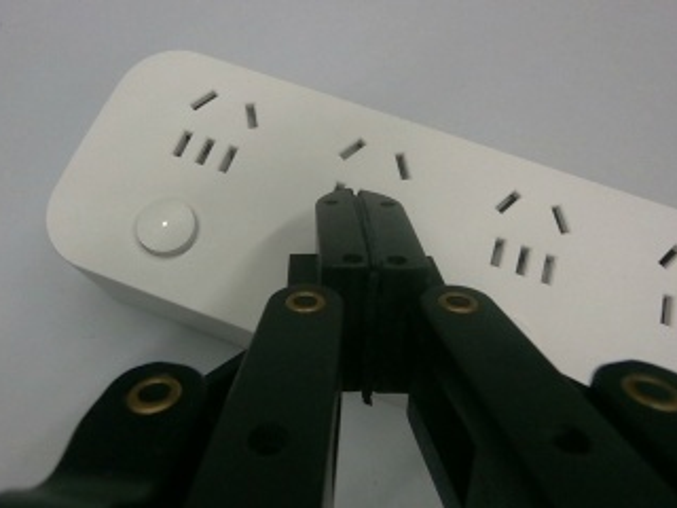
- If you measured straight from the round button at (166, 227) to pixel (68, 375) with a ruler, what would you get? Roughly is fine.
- My estimate is 0.06m.
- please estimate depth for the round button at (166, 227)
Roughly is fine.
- About 0.11m.
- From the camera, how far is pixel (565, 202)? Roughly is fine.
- About 0.12m.
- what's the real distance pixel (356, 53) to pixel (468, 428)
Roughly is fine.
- Straight line: 0.15m.
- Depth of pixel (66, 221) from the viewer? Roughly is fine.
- That's 0.11m.
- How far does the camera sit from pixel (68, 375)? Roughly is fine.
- 0.13m, roughly.
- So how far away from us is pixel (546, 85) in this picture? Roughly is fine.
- That's 0.17m.
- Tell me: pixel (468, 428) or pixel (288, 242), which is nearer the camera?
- Pixel (468, 428) is nearer the lens.
